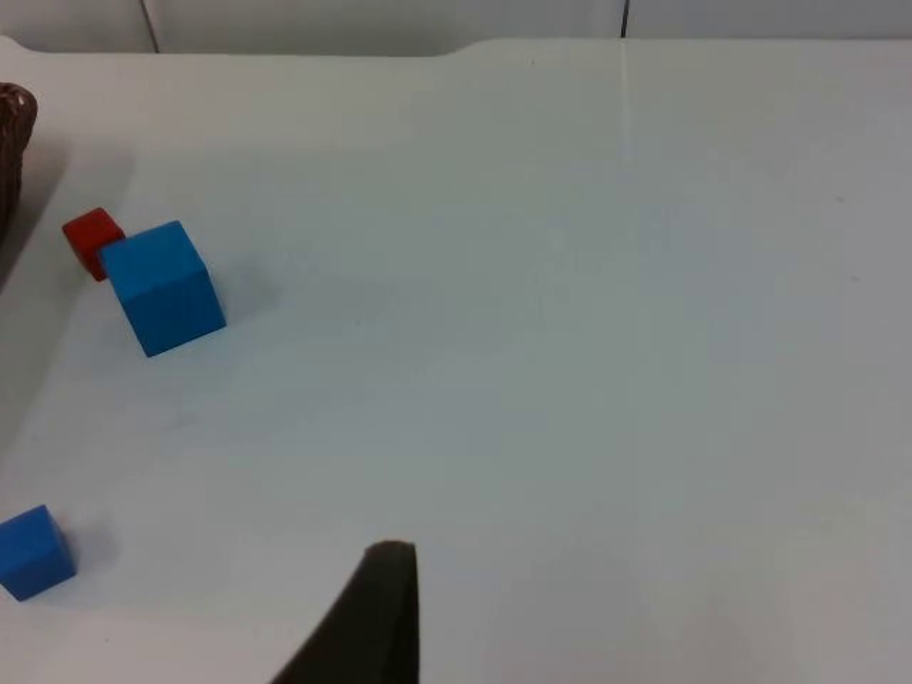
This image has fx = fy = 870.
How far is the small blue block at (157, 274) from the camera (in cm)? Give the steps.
Actual span ≈ 6.6 cm
Edges: (141, 234), (185, 341)
Apparent span = sqrt((185 - 141)^2 + (341 - 234)^2) = 116 px
Depth = focal length * actual span / apparent span = 870 * 6.6 / 116 = 49.5 cm
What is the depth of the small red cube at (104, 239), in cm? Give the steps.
Actual span ≈ 3.0 cm
Edges: (78, 255), (121, 230)
Apparent span = sqrt((121 - 78)^2 + (255 - 230)^2) = 50 px
Depth = focal length * actual span / apparent span = 870 * 3.0 / 50 = 52.2 cm
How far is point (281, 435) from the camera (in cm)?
47.3
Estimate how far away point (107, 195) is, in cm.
61.2
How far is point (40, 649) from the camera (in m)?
0.40
